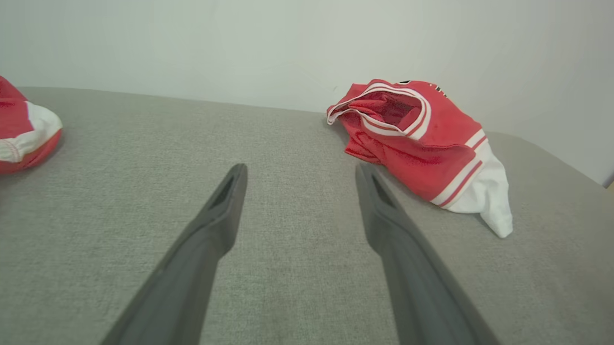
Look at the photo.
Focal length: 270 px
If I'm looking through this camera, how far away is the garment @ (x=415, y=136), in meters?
Around 0.280 meters.
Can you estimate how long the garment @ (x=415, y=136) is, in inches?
Around 9.4 inches.
